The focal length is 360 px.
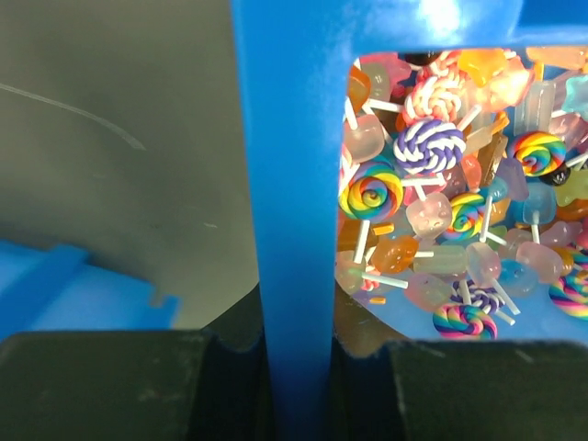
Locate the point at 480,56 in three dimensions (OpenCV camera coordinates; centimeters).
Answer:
(7.0, -6.4, 13.8)

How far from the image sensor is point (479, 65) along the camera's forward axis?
14.0 cm

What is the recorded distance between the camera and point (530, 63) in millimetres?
147

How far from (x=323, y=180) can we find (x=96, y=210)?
0.19 metres

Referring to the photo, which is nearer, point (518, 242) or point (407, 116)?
point (407, 116)

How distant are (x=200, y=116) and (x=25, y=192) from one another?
105 millimetres

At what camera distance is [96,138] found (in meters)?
0.18

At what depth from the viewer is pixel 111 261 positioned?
0.21 m

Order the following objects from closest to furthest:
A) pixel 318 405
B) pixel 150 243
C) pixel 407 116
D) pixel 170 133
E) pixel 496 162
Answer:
pixel 318 405 < pixel 407 116 < pixel 496 162 < pixel 170 133 < pixel 150 243

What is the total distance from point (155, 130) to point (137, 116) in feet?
0.04

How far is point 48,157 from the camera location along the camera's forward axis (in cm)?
18.5

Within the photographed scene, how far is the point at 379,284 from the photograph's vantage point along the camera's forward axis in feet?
0.57

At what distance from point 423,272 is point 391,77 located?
9.3 cm

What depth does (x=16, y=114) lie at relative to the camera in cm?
17.5

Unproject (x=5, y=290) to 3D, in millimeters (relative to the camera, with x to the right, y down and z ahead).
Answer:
(-133, 32, 162)

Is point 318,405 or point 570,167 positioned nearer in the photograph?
point 318,405

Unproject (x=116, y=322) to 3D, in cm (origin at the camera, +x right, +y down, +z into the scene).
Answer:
(-9.2, 5.1, 17.9)

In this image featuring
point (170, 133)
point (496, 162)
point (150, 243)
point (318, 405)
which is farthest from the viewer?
point (150, 243)

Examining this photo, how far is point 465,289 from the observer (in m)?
0.17

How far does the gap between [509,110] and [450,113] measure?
0.03m

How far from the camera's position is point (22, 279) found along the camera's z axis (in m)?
0.17

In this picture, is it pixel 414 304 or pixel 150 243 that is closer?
pixel 414 304

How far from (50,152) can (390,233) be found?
17.6cm
